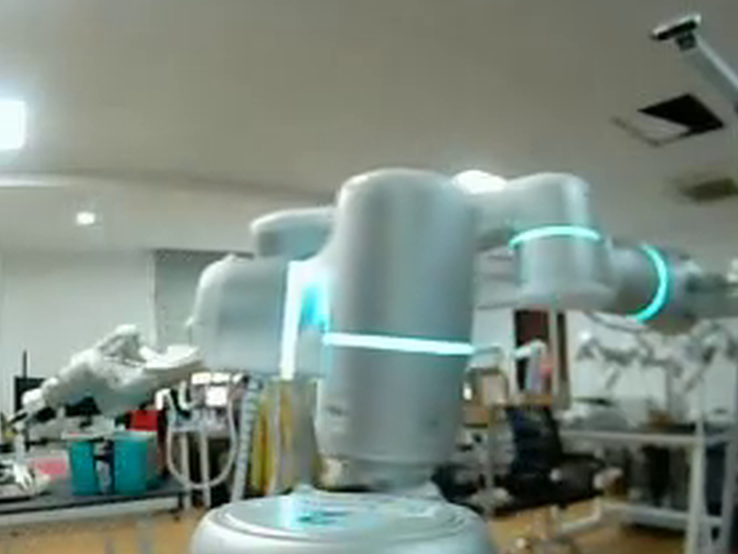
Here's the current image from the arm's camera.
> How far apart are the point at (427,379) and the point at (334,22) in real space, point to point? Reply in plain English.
The segment joining the point at (427,379) and the point at (334,22) has a length of 2.41m.
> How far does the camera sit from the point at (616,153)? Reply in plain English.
From the look of it, the point at (616,153) is 3.65m from the camera.
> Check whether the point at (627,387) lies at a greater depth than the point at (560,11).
yes
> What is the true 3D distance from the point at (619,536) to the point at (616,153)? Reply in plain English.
The direct distance between the point at (619,536) and the point at (616,153) works out to 2.59m.
